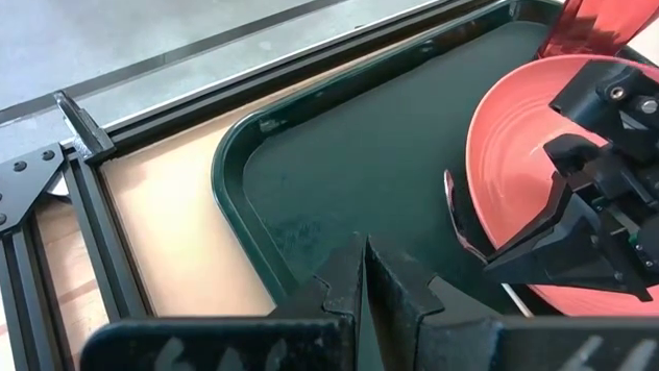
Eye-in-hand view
**Distance of pixel (174, 47) from the lens? Report lengths in cm. A rough figure will do. Number only.**
156

**So is pixel (118, 255) further from the camera than 50 cm, would you say? (Y/N)**
N

**Please determine whether pixel (585, 105) is closer to the camera than pixel (266, 124). (Y/N)**
Y

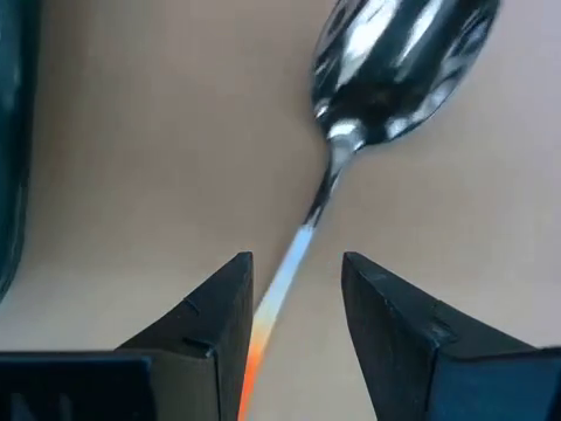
**Distance of pixel (230, 282) from the lens? Report lengths in cm. A rough figure will do. Number only.**
8

**So is pixel (127, 296) further from the camera than 6 cm, would you say? (Y/N)**
Y

**Please determine whether pixel (261, 296) is closer to the camera than pixel (37, 97). (Y/N)**
N

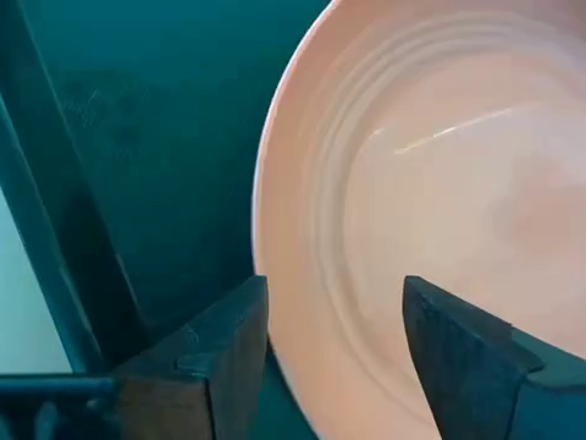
**Distance of pixel (177, 252) from the lens? Report lengths in cm. A rough figure will do. Number only.**
17

**So is pixel (189, 324) further from the camera than 3 cm, would you say? (Y/N)**
Y

